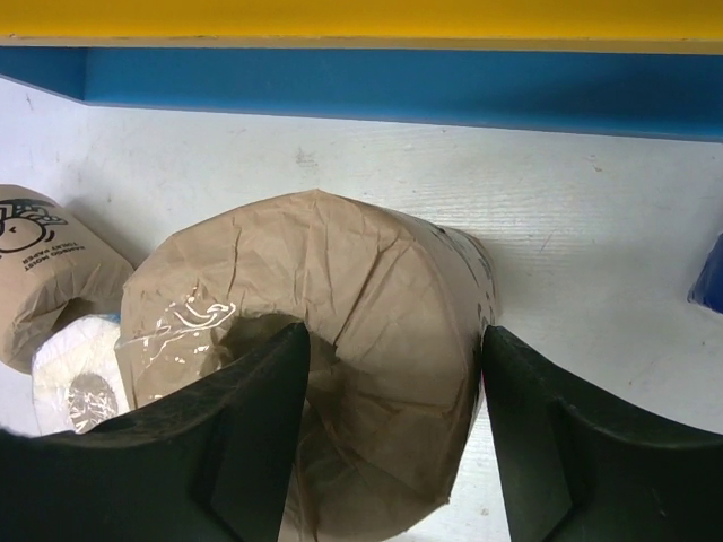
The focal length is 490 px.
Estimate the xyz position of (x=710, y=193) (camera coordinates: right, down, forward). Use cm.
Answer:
(20.7, -4.6, 27.2)

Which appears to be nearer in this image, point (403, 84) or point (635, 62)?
point (635, 62)

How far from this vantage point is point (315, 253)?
12.5cm

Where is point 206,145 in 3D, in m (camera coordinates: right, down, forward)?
(-0.125, -0.102, 0.408)

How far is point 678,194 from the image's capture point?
0.28 metres

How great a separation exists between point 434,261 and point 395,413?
0.04 meters

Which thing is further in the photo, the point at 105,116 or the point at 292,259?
the point at 105,116

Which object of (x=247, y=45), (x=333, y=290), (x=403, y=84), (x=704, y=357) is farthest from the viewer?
(x=403, y=84)

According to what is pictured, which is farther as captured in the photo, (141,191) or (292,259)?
(141,191)

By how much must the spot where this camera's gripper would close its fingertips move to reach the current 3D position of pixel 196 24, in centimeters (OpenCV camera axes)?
(-8.6, -13.2, 8.3)

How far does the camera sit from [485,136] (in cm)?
32.2

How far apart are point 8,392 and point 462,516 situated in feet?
1.47

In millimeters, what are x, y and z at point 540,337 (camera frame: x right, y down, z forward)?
(117, 43, 311)

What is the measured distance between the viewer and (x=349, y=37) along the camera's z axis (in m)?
0.20

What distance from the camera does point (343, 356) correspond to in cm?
12.2

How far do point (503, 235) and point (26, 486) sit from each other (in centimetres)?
30.4

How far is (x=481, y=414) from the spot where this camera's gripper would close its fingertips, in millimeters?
208

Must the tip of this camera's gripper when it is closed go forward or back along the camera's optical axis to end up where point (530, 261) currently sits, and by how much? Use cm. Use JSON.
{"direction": "forward", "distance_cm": 16.4}

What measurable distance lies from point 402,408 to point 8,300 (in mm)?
344

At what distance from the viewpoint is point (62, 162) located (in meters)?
0.47

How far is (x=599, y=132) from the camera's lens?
0.955 feet

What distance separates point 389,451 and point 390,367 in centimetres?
2.0

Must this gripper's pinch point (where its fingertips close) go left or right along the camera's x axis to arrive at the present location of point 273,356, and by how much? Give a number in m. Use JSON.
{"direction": "left", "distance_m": 0.030}

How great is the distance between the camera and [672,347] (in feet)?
0.92

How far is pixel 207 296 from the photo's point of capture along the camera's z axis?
13.2 cm

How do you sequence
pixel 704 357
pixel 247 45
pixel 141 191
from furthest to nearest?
pixel 141 191 > pixel 704 357 > pixel 247 45

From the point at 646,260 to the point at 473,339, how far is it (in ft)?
0.69
